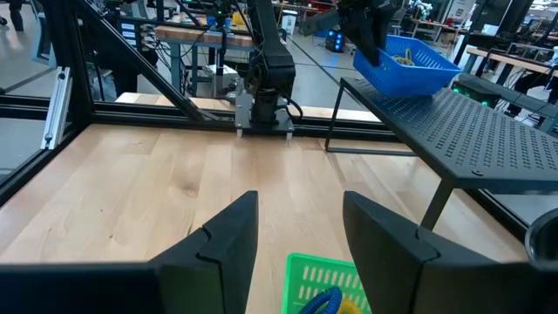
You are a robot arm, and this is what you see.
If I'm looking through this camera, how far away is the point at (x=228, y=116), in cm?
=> 63.4 cm
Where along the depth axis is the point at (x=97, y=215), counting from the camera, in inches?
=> 14.1 in
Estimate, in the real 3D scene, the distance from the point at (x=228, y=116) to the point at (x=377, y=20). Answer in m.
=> 0.357 m
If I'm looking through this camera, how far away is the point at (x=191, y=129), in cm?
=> 59.5 cm
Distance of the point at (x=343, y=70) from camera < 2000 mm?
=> no
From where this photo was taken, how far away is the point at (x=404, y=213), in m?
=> 0.446 m
